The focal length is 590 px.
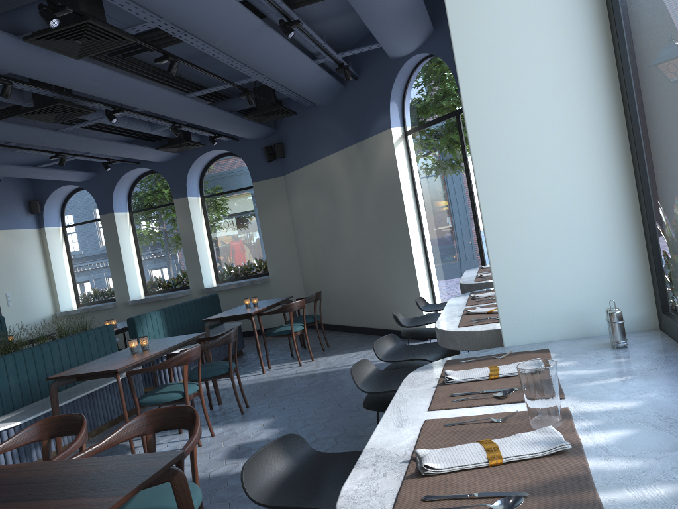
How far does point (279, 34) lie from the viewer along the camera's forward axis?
5606 mm

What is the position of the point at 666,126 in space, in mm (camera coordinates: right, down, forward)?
(832, -324, 1491)

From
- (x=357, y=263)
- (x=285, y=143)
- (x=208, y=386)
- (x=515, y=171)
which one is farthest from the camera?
(x=285, y=143)

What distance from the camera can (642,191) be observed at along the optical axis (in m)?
1.76

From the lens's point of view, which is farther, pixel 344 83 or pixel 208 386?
pixel 344 83

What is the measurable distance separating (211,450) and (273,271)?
5879mm

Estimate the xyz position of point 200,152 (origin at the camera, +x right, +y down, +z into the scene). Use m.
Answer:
(-2.49, -1.83, 10.53)

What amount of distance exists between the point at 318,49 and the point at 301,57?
0.20 m

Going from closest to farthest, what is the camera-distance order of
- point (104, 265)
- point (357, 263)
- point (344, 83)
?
point (344, 83) < point (357, 263) < point (104, 265)

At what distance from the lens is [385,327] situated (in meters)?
8.15

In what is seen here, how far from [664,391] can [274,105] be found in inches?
302

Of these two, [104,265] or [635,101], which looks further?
[104,265]

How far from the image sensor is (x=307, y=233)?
31.9 feet

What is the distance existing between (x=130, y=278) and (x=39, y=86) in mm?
5908

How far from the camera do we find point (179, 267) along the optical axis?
1138cm

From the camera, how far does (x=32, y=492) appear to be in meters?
2.10

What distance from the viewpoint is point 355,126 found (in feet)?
26.0

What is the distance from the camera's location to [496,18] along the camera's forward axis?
190 centimetres

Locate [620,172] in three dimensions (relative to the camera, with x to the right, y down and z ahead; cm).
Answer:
(88, -26, 184)

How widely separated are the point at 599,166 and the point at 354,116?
629cm

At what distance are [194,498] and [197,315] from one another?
6.10 m

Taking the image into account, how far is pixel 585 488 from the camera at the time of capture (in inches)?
36.1
